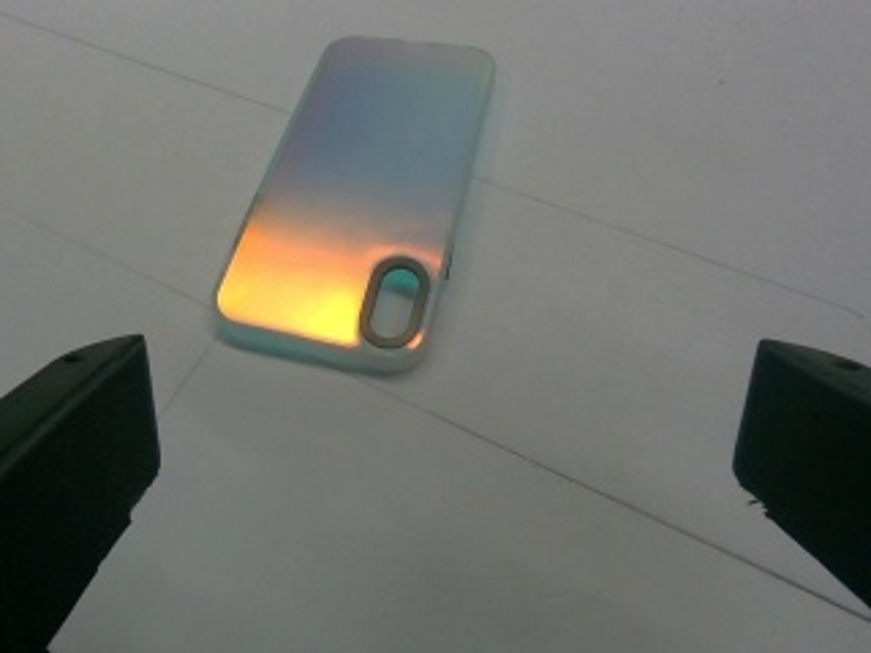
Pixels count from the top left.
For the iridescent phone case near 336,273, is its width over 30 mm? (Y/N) Y
